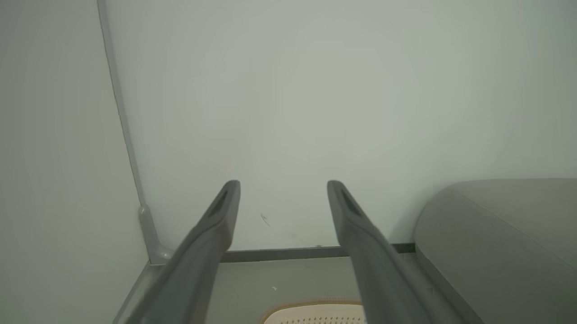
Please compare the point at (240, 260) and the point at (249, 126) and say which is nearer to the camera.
The point at (249, 126).
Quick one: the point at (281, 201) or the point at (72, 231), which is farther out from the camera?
The point at (281, 201).
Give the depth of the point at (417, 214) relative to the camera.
0.746 metres.
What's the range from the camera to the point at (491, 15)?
0.508 metres.
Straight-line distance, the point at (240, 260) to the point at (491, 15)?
0.984 metres.
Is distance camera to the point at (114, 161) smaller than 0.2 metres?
No.
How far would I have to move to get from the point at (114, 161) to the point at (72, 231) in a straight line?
0.169 metres.
